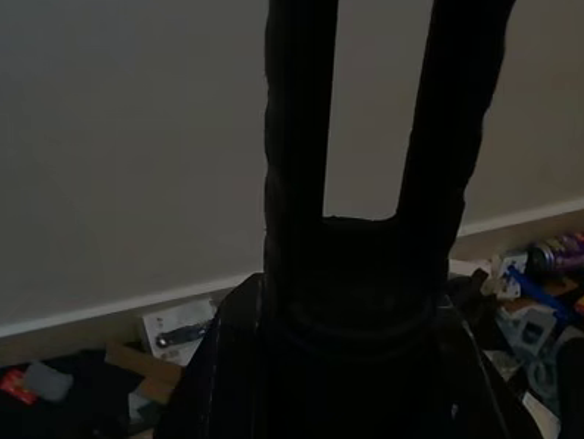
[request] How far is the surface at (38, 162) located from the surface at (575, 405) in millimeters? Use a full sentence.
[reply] In the real scene, the surface at (38, 162) and the surface at (575, 405) are separated by 661 mm, point to point.
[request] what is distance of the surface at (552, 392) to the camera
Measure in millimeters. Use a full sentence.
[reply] The depth of the surface at (552, 392) is 739 mm.
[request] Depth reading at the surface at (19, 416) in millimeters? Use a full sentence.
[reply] The distance from the camera to the surface at (19, 416) is 770 mm.
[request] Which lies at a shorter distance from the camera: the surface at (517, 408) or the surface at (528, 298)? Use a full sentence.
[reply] Comparing the surface at (517, 408) and the surface at (528, 298), the smaller distance from the camera belongs to the surface at (517, 408).
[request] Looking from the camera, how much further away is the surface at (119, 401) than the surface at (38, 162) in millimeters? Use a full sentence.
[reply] The depth of the surface at (119, 401) exceeds that of the surface at (38, 162) by 175 mm.
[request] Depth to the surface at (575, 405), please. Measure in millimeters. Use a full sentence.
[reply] In this image, the depth of the surface at (575, 405) is roughly 709 mm.
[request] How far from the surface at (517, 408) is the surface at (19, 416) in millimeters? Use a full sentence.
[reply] The Euclidean distance from the surface at (19, 416) to the surface at (517, 408) measures 826 mm.
